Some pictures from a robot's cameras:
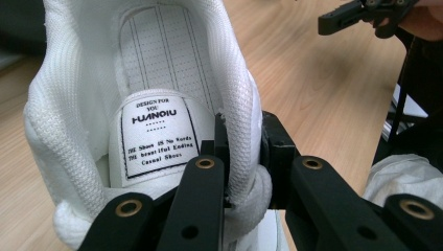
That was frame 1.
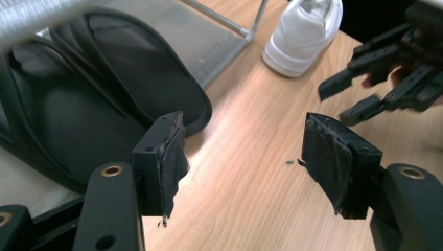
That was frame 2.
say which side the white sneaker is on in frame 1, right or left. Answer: left
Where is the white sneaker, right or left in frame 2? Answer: right
